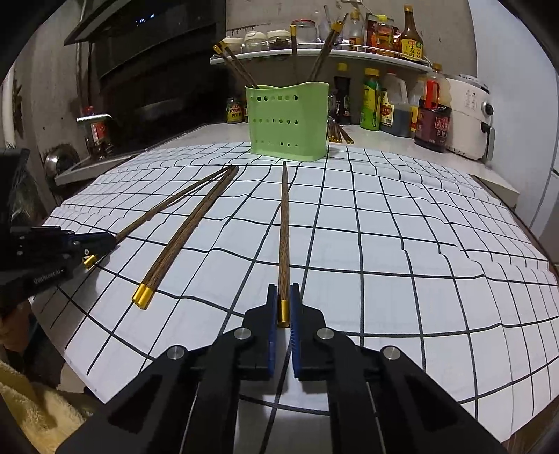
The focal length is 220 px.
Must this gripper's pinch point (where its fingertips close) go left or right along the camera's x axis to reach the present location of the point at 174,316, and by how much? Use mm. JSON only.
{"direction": "left", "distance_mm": 71}

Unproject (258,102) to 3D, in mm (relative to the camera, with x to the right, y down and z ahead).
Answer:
(-41, -236, 318)

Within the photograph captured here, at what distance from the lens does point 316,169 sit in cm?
30.4

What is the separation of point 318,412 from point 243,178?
277mm

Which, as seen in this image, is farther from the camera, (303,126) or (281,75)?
(281,75)

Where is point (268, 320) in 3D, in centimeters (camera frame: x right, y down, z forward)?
(-0.6, 3.4, 8.6)

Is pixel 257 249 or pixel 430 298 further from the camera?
pixel 257 249

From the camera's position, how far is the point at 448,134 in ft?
1.648

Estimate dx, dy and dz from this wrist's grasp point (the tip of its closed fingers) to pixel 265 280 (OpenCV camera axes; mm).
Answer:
(-12, -8, 15)

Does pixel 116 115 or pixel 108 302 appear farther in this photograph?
pixel 116 115

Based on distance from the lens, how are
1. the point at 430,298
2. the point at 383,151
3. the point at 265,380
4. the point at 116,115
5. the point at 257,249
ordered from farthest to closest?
the point at 116,115
the point at 383,151
the point at 257,249
the point at 430,298
the point at 265,380

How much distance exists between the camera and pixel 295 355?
6.9cm

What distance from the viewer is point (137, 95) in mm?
761

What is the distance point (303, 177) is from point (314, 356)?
0.251 meters

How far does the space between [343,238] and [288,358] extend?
11.0 cm

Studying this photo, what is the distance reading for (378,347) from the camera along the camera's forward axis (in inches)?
4.02

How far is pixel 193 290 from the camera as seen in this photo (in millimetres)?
137

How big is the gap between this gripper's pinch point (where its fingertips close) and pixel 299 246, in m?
0.053

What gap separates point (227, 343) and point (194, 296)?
0.075 meters

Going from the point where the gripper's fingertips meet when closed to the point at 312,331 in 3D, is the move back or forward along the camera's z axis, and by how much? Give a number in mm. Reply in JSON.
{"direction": "back", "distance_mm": 50}

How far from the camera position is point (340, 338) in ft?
0.233

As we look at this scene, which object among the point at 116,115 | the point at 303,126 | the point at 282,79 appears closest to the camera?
the point at 303,126

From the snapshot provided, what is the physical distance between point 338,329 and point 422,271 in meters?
0.085

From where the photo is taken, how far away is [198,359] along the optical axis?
0.064m

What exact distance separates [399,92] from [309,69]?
1.138ft

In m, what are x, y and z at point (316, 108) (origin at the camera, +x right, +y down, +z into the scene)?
(0.055, -0.208, 0.296)

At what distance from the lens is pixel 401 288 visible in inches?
5.18
